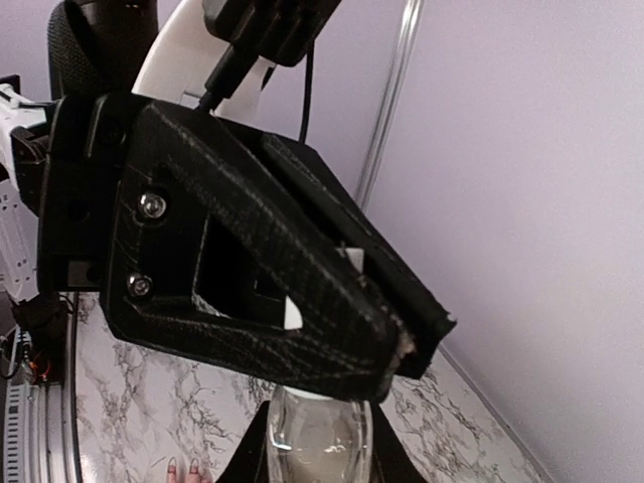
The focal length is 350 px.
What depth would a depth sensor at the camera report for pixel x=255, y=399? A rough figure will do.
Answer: 52 cm
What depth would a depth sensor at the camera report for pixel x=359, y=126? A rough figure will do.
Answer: 82 cm
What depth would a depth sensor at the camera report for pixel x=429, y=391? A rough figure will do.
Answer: 60 cm
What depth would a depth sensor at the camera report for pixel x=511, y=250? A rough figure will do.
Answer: 56 cm
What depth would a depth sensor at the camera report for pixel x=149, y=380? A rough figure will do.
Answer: 50 cm
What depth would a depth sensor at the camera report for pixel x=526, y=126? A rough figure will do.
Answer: 51 cm
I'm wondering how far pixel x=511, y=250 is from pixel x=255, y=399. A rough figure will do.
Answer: 52 cm
